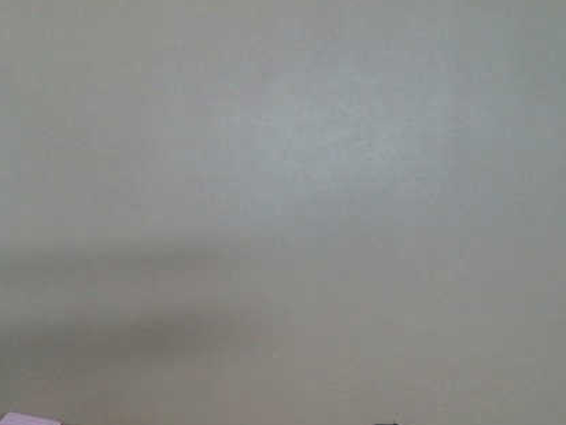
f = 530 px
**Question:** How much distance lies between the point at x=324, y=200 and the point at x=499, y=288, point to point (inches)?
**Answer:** Just about 9.0 inches.

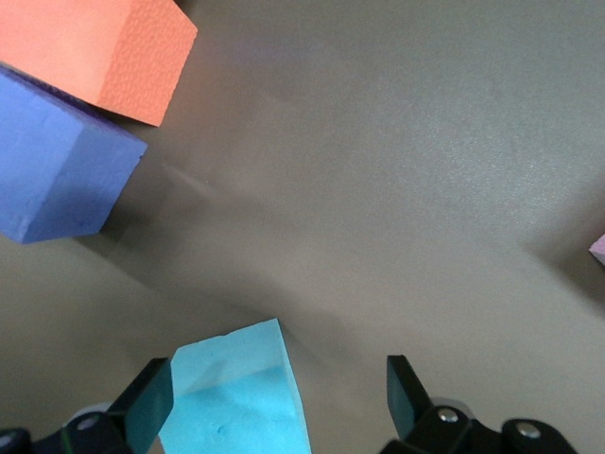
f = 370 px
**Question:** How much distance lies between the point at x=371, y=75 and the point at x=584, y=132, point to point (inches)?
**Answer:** Just about 4.6 inches.

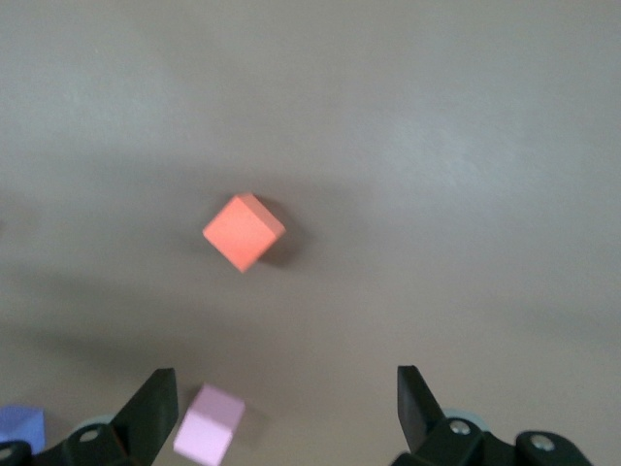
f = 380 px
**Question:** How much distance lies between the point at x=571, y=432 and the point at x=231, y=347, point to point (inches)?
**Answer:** Just about 17.6 inches.

